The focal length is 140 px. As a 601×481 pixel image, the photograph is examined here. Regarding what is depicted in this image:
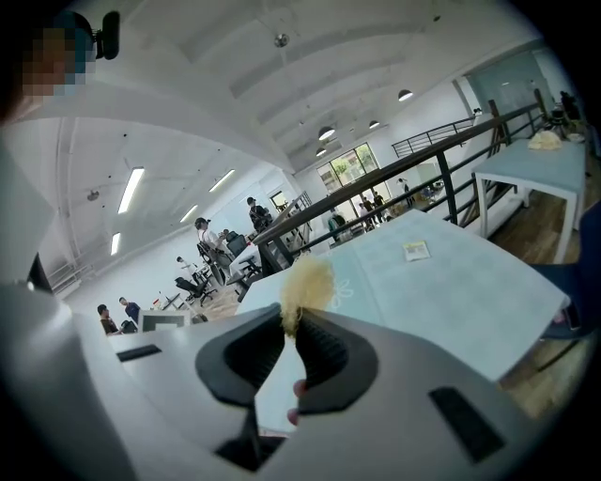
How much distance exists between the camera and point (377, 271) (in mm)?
477

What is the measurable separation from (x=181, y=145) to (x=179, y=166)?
88.5 cm

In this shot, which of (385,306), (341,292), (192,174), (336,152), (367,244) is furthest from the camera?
(336,152)

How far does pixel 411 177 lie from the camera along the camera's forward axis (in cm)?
528.7

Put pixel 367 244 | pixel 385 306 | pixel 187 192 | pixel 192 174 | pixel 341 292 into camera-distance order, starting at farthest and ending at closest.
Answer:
pixel 187 192 → pixel 192 174 → pixel 367 244 → pixel 341 292 → pixel 385 306

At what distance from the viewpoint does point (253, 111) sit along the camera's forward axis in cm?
274.8

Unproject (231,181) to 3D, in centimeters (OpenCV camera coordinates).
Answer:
(-240.0, -224.5, 502.6)

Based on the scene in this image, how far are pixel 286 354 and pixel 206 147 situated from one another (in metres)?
4.71

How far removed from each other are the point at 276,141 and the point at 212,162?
2499 mm

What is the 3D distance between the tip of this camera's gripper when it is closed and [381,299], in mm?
406

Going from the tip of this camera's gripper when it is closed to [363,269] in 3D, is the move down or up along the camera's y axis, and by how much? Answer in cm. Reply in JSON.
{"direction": "down", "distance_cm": 6.7}

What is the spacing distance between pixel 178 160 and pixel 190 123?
313.6 centimetres

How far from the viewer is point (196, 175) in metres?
4.11

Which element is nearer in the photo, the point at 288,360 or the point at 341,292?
the point at 288,360

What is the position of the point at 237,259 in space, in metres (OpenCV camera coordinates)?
(-0.878, 0.314, 2.116)

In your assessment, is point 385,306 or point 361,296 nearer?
point 385,306

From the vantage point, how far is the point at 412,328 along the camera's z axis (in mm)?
248

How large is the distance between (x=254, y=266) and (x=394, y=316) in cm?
187.4

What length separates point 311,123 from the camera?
183.04 inches

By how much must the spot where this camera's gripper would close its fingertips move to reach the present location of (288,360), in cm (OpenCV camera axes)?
(-0.7, 31.9, 25.3)

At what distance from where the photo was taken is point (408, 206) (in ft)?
19.35

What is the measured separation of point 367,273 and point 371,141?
761.2 centimetres

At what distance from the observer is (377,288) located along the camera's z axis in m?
0.42

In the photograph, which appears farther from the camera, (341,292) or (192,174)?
(192,174)

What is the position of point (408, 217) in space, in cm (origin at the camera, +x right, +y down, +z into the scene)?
(61.1, -11.7, 62.5)

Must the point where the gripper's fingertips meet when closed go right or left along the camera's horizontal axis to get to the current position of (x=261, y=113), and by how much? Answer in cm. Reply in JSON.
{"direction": "left", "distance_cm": 84.0}

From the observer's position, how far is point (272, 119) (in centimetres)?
349.5
